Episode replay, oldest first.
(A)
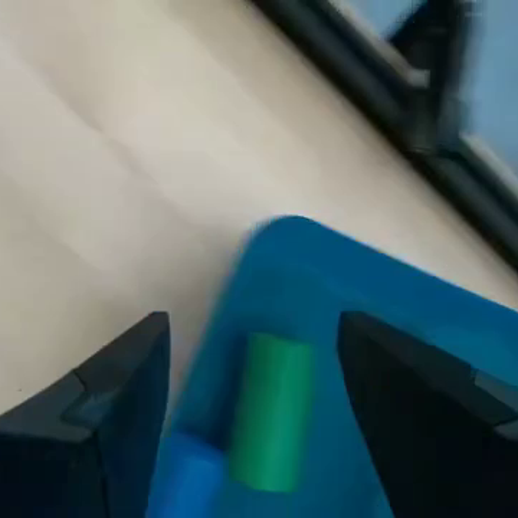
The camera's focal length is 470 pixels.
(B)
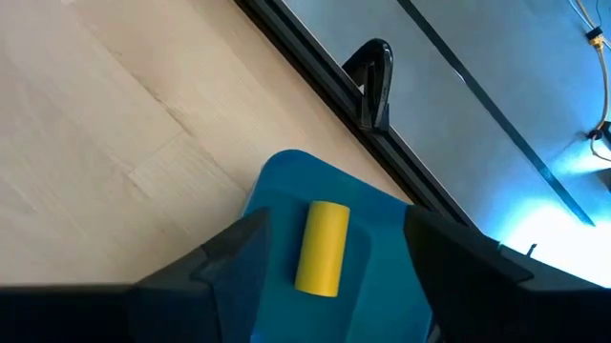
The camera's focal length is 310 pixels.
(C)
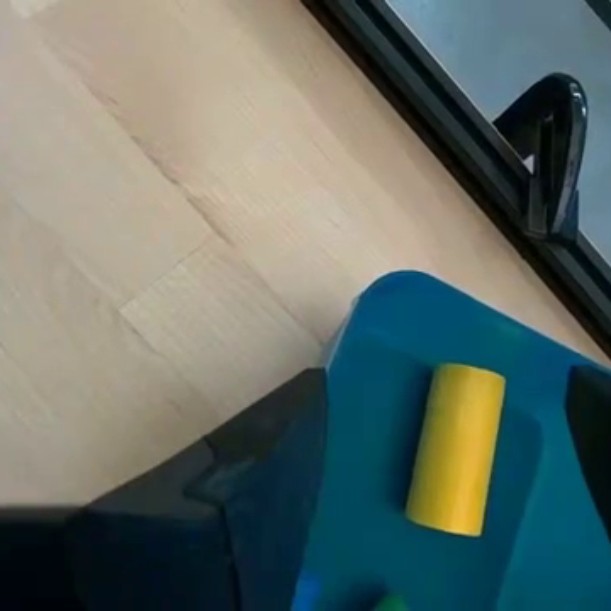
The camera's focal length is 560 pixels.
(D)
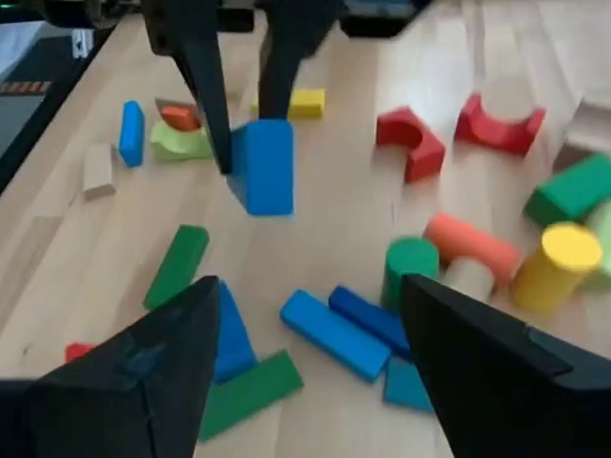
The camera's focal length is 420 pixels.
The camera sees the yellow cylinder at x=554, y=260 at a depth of 23.2 cm.
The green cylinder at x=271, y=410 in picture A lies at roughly 20.0 cm from the camera.
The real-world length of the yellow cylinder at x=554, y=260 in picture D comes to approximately 6.7 cm.
